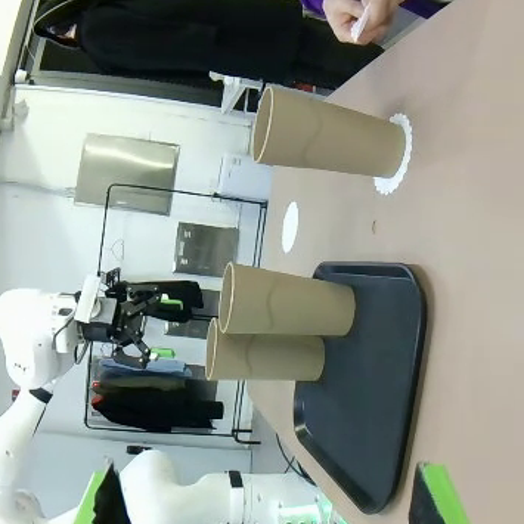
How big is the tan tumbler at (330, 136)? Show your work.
Physical size ≈ 16.4 cm
Edge pixels: (256, 123), (403, 149)
Apparent size = √((403 − 256)² + (149 − 123)²) = 149 px
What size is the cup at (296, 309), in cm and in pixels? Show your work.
Physical size ≈ 16.7 cm
Edge pixels: (220, 296), (352, 320)
Apparent size = √((352 − 220)² + (320 − 296)²) = 134 px
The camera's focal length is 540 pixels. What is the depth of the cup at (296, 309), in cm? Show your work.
Depth = focal length × physical size / apparent size = 540 × 16.7 / 134 = 67.3 cm
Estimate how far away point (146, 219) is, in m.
4.139
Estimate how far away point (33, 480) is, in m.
4.125
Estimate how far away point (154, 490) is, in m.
0.948
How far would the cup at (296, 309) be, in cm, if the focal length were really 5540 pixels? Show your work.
Depth = focal length × physical size / apparent size = 5540 × 16.7 / 134 = 690.4 cm
